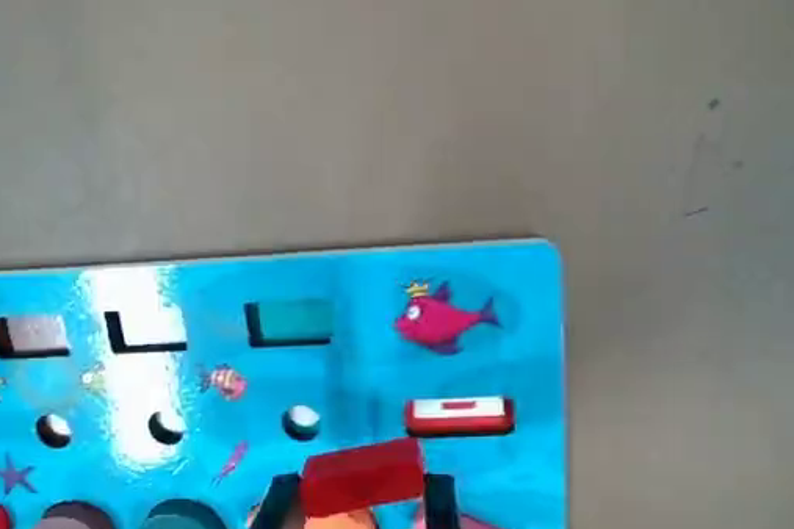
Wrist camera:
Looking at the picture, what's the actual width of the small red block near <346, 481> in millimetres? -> 15 millimetres
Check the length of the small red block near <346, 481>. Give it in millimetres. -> 30 millimetres
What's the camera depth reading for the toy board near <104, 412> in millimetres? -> 193 millimetres
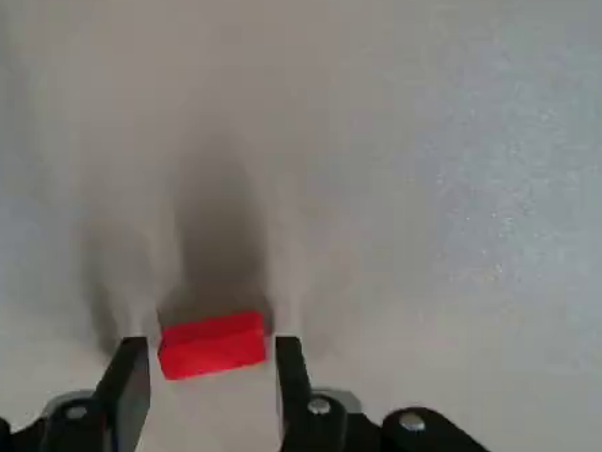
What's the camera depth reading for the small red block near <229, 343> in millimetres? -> 153 millimetres
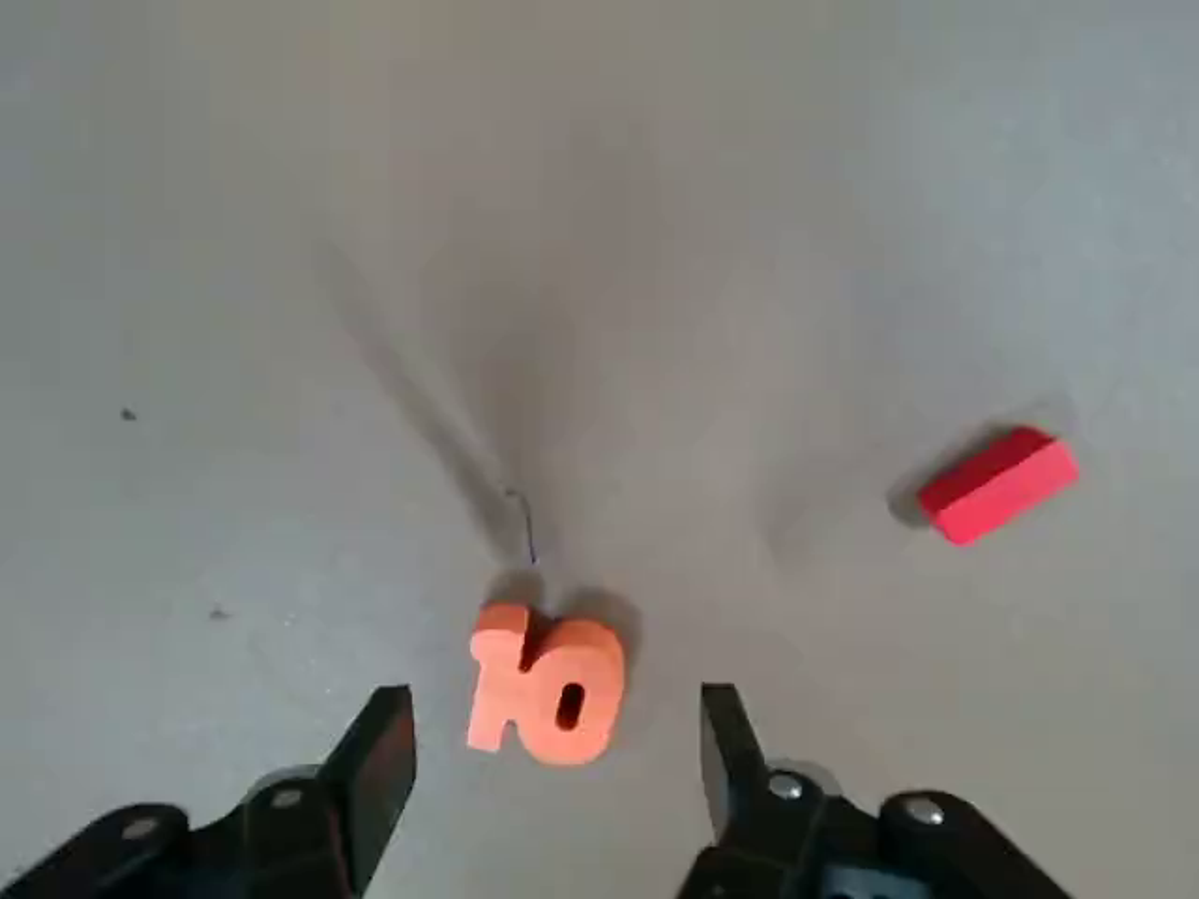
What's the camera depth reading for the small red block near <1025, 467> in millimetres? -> 163 millimetres
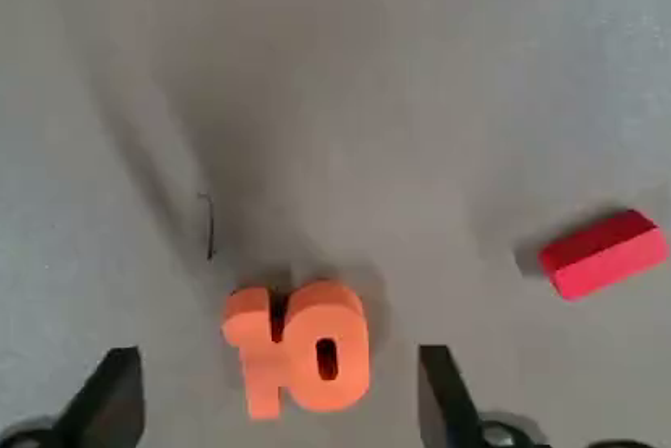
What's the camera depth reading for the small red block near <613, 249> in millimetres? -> 172 millimetres
